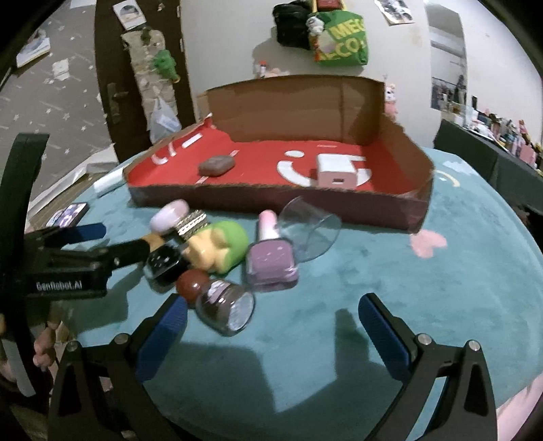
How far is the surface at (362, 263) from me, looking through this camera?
6.1 inches
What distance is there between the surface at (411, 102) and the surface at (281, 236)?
56.5 inches
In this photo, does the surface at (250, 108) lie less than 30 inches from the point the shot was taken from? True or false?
True
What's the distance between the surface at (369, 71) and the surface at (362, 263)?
54.1 inches
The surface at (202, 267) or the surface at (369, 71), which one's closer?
The surface at (202, 267)
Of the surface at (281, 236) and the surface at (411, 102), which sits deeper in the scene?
The surface at (411, 102)
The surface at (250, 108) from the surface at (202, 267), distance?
14.4 inches
